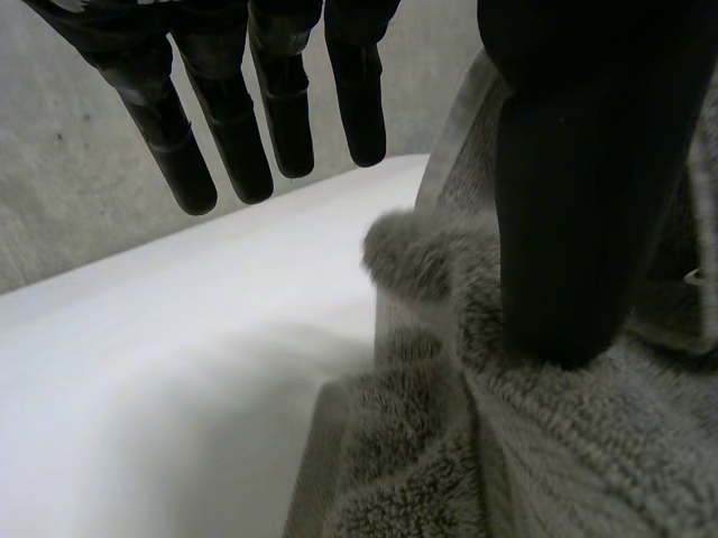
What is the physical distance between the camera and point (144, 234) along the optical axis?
1.947 ft

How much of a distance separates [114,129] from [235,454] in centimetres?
52.0

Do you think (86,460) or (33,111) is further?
(33,111)

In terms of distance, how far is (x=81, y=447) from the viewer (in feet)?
0.662

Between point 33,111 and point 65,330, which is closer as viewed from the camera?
point 65,330

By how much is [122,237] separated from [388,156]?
0.525m

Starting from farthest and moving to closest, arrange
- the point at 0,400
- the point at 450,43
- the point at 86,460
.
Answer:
the point at 450,43, the point at 0,400, the point at 86,460

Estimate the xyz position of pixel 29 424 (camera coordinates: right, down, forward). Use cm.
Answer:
(-17.3, 8.0, 22.9)

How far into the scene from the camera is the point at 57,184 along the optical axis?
51.9 centimetres

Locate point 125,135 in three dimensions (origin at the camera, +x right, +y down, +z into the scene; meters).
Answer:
(-0.301, -0.177, 0.560)

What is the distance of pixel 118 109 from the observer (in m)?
0.550

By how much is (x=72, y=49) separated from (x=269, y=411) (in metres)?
0.536

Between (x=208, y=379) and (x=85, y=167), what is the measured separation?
0.434 meters

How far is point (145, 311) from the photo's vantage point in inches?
13.94

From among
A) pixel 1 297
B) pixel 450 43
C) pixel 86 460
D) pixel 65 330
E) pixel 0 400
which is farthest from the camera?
pixel 450 43

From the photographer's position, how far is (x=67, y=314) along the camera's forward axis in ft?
1.261

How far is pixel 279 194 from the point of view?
0.730 metres

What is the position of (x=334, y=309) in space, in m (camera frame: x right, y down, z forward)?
(-0.017, 0.025, 0.291)

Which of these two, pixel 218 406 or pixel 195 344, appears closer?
pixel 218 406

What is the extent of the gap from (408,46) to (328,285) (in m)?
0.714

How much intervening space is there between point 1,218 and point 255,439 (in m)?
0.485

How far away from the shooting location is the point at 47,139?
0.506m

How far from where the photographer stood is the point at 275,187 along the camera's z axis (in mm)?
722
